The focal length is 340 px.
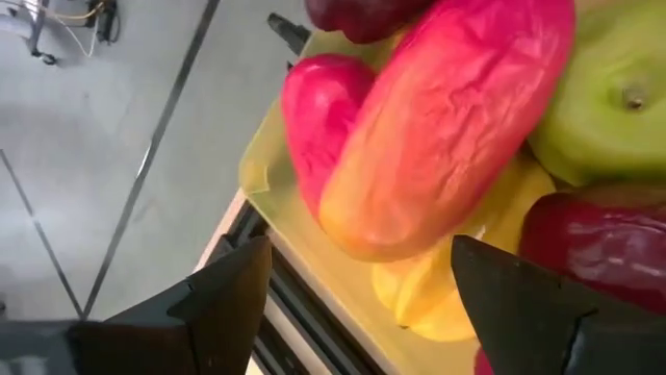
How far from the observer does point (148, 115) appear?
190.0cm

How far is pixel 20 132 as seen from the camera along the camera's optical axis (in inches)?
114.37

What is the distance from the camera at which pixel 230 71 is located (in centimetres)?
153.3

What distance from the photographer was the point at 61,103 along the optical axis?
2473 millimetres

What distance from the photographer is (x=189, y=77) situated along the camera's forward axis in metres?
1.69

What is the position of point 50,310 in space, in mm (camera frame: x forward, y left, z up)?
(2696, 2302, -970)

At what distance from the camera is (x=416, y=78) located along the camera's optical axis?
108 mm

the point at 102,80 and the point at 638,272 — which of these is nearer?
the point at 638,272

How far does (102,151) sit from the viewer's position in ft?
7.21

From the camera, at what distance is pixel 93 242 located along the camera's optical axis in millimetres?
2311

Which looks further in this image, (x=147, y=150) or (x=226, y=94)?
(x=147, y=150)

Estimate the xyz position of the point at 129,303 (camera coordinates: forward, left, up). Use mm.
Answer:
(2091, 1287, -705)

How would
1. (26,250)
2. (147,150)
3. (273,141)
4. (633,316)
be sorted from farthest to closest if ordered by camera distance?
(26,250) → (147,150) → (273,141) → (633,316)

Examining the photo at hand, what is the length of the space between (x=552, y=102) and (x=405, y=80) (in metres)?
0.06

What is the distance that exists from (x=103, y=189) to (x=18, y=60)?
5.664 feet

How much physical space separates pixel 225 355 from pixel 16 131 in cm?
404.7

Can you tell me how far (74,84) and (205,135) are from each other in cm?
149.7
